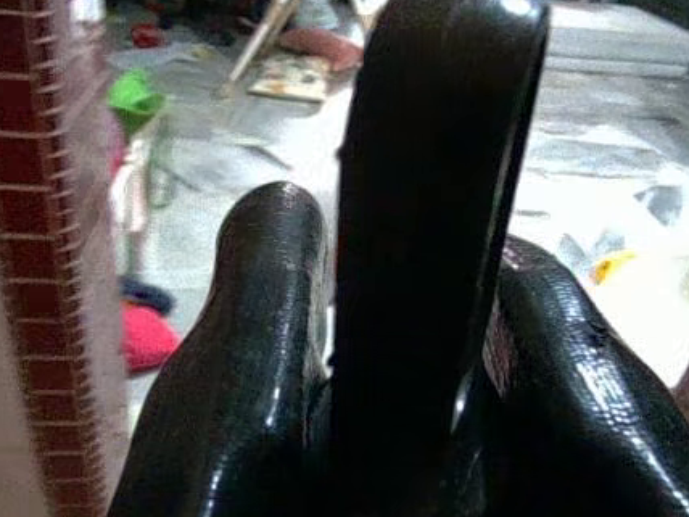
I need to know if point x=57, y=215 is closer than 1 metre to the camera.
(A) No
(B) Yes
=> B
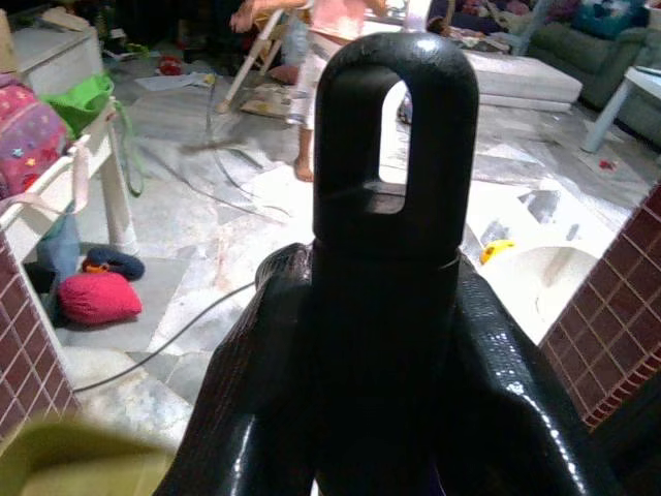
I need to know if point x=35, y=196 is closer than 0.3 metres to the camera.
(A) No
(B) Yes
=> A
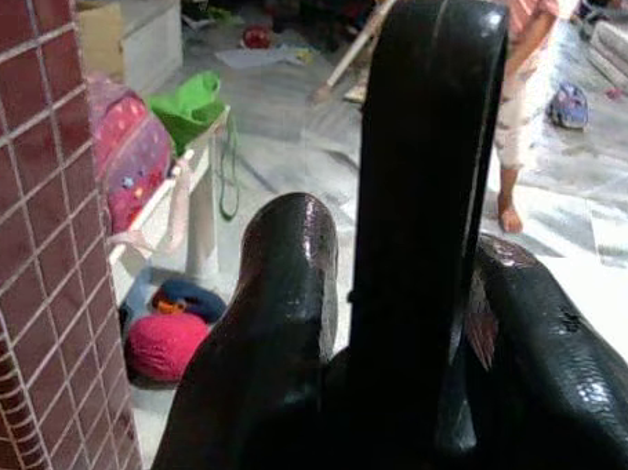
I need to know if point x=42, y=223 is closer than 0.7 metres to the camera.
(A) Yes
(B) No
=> A
